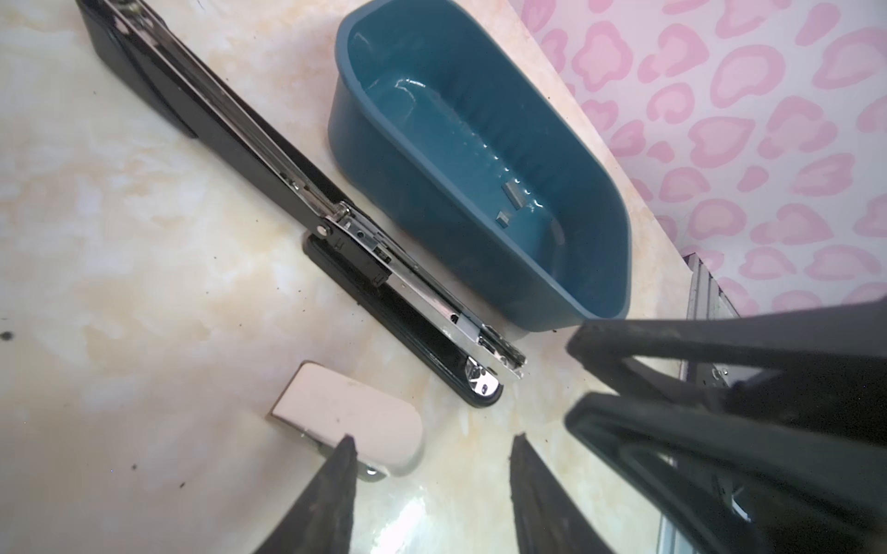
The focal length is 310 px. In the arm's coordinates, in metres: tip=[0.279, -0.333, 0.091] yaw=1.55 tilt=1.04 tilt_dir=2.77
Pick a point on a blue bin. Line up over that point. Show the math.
Blue bin: pixel (451, 141)
Going straight down, the gripper lands at: (402, 454)
Gap right in the picture ≈ 0.062 m
Gap up in the picture ≈ 0.229 m
Picture right, in the arm's axes = (cos(yaw), sin(yaw)) = (cos(1.55), sin(1.55)) = (0.021, 1.000)
Picture up, in the arm's axes = (-sin(yaw), cos(yaw)) = (-1.000, 0.021)
Move = gap right * picture right + gap up * picture up = 0.062 * (0.021, 1.000) + 0.229 * (-1.000, 0.021) = (-0.228, 0.067) m
New position = tip + move = (0.279, -0.333) + (-0.228, 0.067) = (0.051, -0.266) m
Length of the move = sqrt((-0.228)^2 + 0.067^2) = 0.238 m
Already lined up (within 0.02 m)? 0.238 >= 0.02, so no
